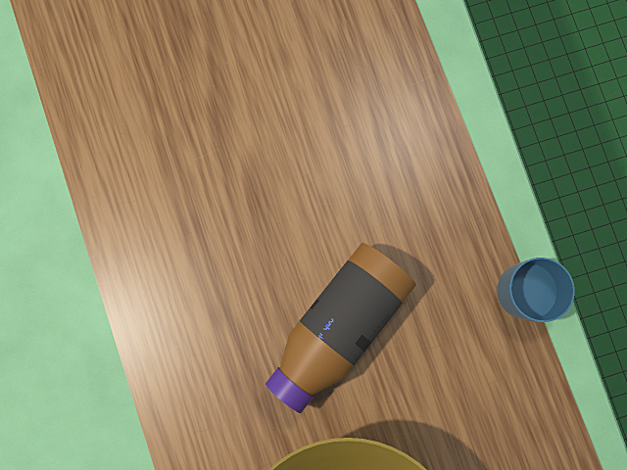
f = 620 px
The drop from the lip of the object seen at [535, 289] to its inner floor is 2.6 cm.
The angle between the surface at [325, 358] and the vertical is 78 degrees.
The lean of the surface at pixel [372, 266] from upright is 70 degrees.
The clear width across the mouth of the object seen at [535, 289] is 3.9 cm.
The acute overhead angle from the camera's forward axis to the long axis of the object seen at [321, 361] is 42 degrees.
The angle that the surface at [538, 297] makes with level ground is 0 degrees.
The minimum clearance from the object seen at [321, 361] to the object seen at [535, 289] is 5.9 cm.
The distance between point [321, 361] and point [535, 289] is 15.9 cm.
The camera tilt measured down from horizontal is 83 degrees.
